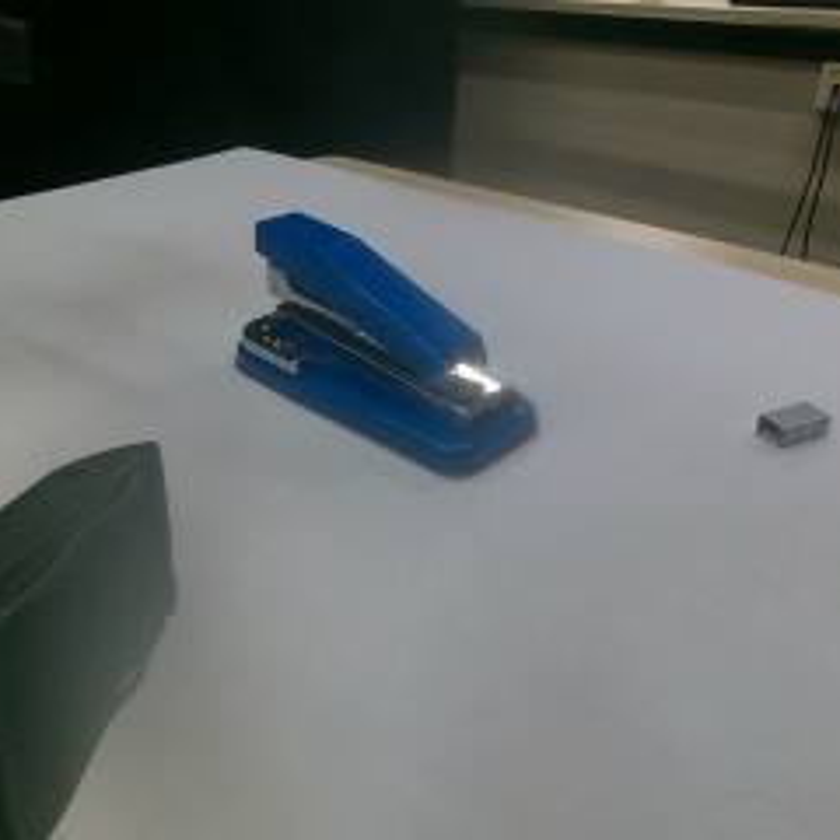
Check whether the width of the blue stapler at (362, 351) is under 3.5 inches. Yes.
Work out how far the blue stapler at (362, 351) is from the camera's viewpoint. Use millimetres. Its depth is about 290 millimetres.
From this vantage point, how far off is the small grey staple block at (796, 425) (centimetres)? I'd estimate 27.6 centimetres.
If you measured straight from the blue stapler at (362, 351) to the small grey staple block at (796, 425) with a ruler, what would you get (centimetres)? Roughly 16.2 centimetres in a straight line.
